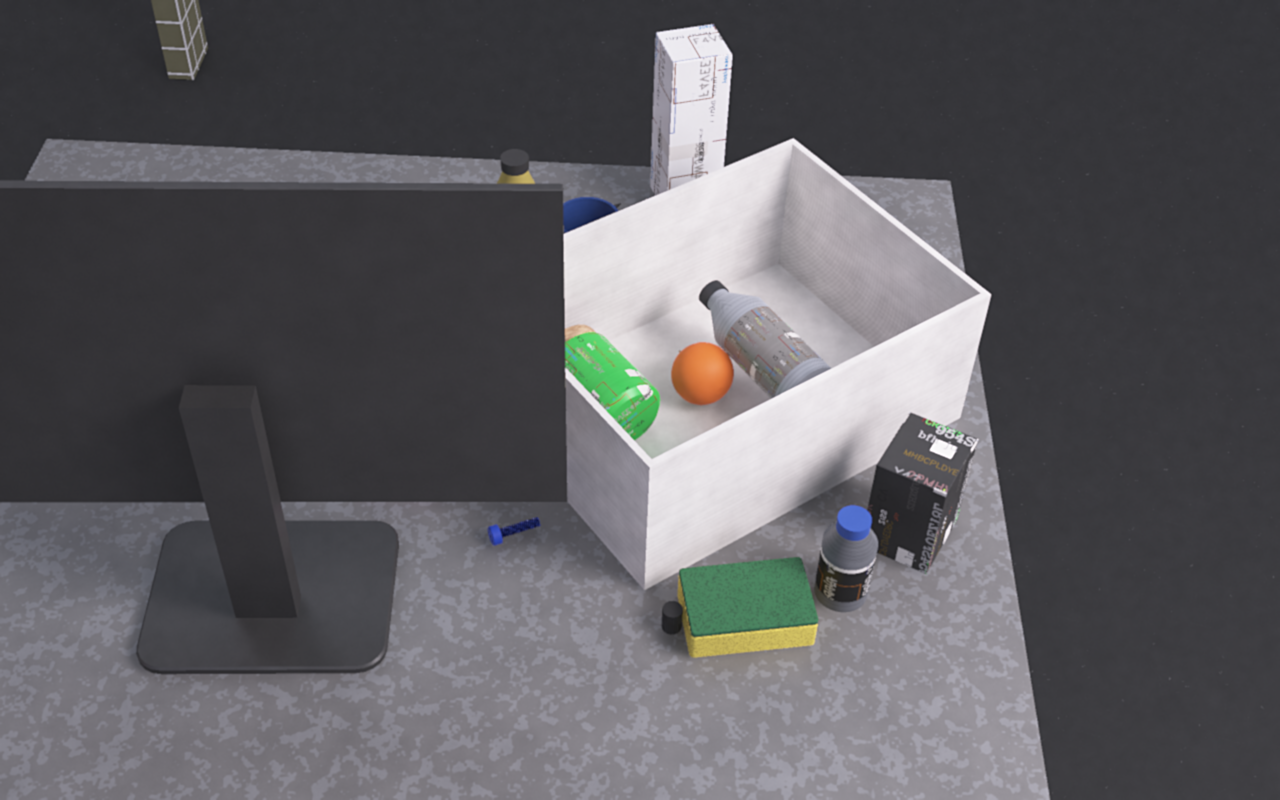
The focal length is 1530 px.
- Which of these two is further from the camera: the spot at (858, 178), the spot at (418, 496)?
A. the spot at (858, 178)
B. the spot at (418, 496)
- A
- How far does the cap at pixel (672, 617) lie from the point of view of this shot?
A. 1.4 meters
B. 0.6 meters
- A
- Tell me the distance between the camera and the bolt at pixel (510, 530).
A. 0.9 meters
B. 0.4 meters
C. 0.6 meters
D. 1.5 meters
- D
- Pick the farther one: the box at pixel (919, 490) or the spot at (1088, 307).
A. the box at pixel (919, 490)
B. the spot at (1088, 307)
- B
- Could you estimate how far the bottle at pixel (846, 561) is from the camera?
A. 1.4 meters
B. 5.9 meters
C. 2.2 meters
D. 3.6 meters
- A
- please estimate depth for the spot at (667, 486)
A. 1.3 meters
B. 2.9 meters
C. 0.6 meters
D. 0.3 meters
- A
